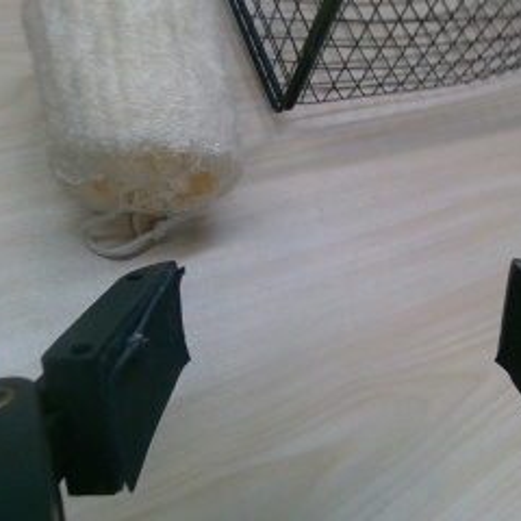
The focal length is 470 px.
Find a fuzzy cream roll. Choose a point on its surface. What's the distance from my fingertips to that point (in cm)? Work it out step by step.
Where the fingertips would meet: pixel (337, 292), depth: about 11.4 cm
Fuzzy cream roll: pixel (129, 55), depth: about 13.3 cm
Forward = object depth - fingertip depth = 13.3 - 11.4 = 1.9 cm
Right of the fingertips: about -5.7 cm
Down from the fingertips: about -6.6 cm
Total distance = sqrt(forward^2 + right^2 + down^2) = sqrt(1.9^2 + (-5.7)^2 + (-6.6)^2) = 8.9 cm
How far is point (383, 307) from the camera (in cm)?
19.9
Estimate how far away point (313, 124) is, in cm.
22.1
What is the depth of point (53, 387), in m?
0.066
